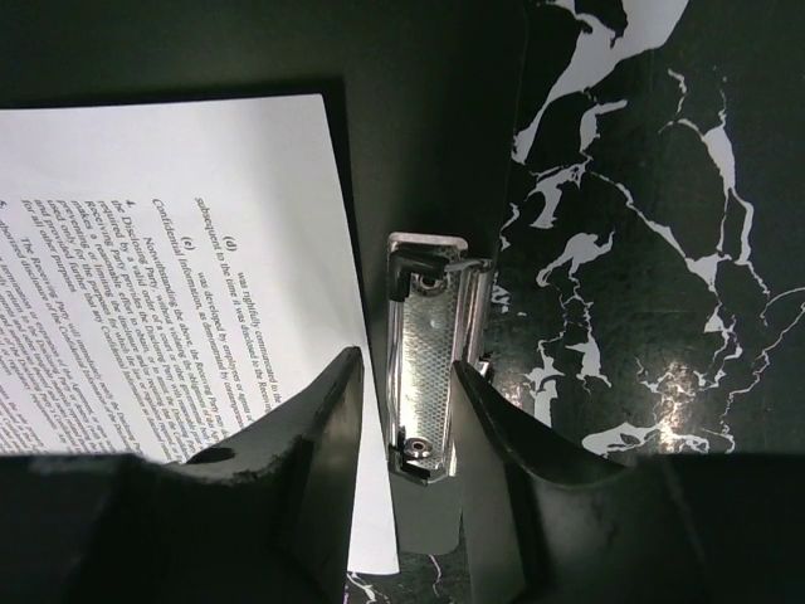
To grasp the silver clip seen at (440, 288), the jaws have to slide right.
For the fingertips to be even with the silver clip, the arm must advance one centimetre.
